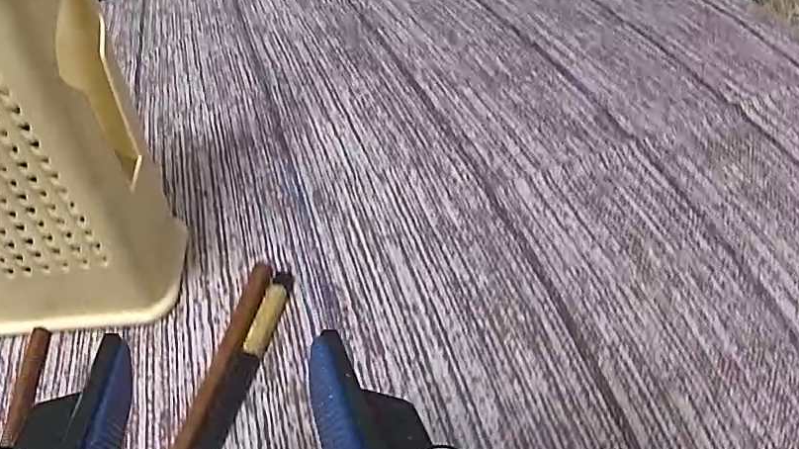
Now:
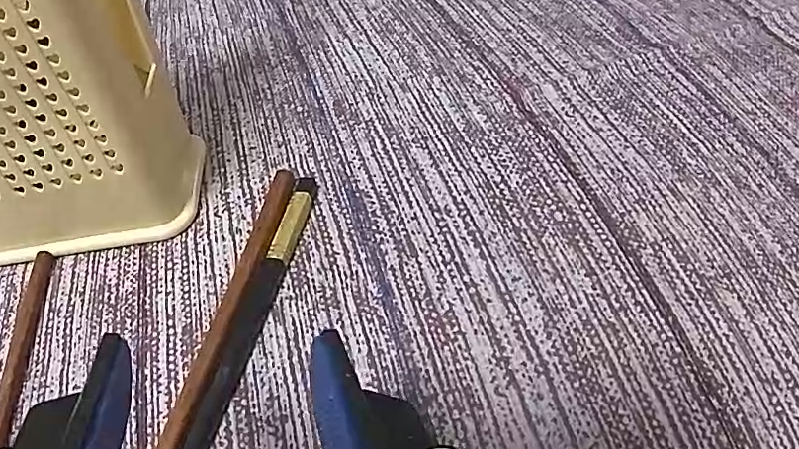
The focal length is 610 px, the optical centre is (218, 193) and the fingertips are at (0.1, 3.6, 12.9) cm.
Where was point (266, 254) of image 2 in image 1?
[241, 347]
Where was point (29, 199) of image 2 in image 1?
[18, 280]
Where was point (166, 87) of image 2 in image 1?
[151, 171]
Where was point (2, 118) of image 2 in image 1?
out of view
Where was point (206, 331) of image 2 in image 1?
[183, 418]
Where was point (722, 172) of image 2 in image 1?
[685, 272]
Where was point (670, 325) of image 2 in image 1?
[620, 427]
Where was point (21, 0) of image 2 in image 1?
[13, 105]
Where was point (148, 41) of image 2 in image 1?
[135, 131]
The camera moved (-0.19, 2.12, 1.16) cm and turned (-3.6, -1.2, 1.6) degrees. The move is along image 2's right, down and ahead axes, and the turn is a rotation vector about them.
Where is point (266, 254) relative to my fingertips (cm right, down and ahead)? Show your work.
Match in image 1: (241, 347)
Lens distortion: small
With the camera's turn undone = (241, 347) rotated by (3.6, 1.2, -1.6) degrees = (257, 306)
Shift in y = 306 - 254 = 52 px
Pixels from centre = 306 - 193 = 113 px
Depth = (focal length * move down - pixels from centre * move ahead) / shift = (610 * 2.12 - 113 * 1.16) / 52 = (1293.2 - 131.08) / 52 = 1162.12 / 52 = 22.3 cm
Right of the camera = (x - centre x) * depth / focal length = (266 - 218) * 22.3 / 610 = 1.8 cm
Down from the camera = (y - centre y) * depth / focal length = (254 - 193) * 22.3 / 610 = 2.2 cm
Offset = (right, down, depth) - fingertips = (1.8, 2.2, 22.3) - (0.1, 3.6, 12.9) = (1.7, -1.4, 9.4) cm
Would closing now pinch that exact spot? no
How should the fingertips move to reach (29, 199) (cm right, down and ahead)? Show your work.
Match in image 1: (18, 280)
Lens distortion: too large to triangulate
Estimated depth: about 23.6 cm
Right of the camera: about -7.6 cm
Down from the camera: about 0.2 cm
Offset = (right, down, depth) - fingertips = (-7.6, 0.2, 23.6) - (0.1, 3.6, 12.9) = (-7.7, -3.4, 10.7) cm
Would closing now pinch that exact spot? no
